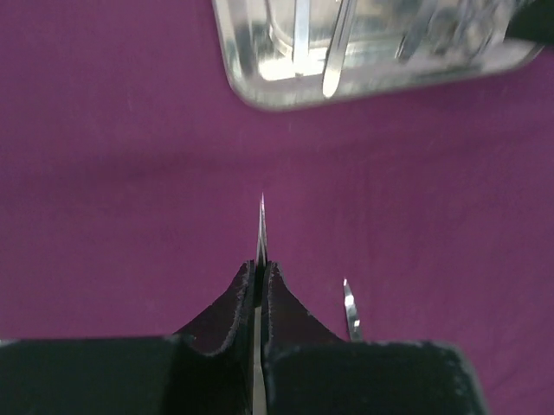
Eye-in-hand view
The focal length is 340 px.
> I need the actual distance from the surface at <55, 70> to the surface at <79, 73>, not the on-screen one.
0.015 m
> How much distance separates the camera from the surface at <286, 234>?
0.276 m
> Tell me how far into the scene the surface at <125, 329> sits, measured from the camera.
0.279 m
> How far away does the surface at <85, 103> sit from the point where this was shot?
0.237 m
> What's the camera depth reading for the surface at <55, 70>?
0.230 m
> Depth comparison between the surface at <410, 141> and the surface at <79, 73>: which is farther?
the surface at <410, 141>
